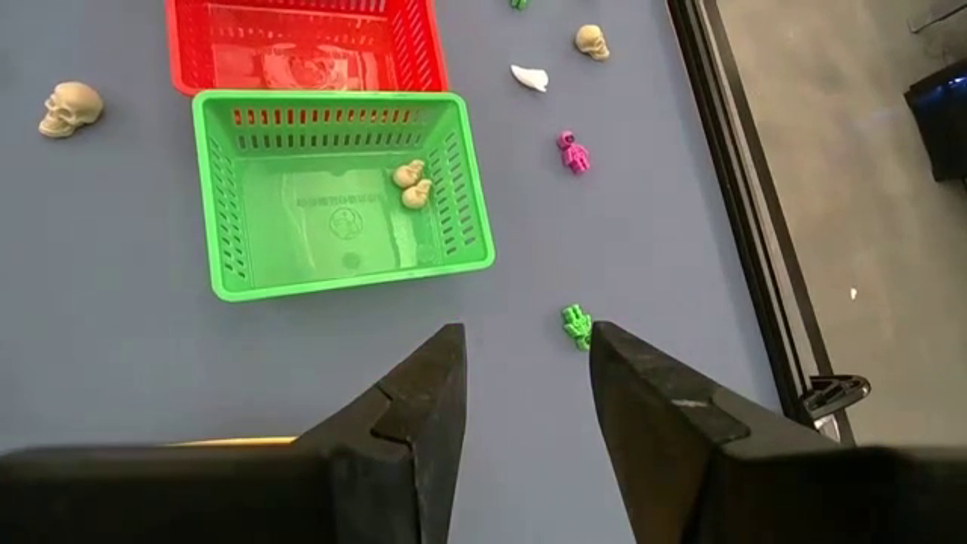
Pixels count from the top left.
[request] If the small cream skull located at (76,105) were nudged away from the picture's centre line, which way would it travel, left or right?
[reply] Left
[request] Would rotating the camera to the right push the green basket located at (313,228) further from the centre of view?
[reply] Yes
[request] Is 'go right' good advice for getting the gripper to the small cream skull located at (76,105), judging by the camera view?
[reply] No
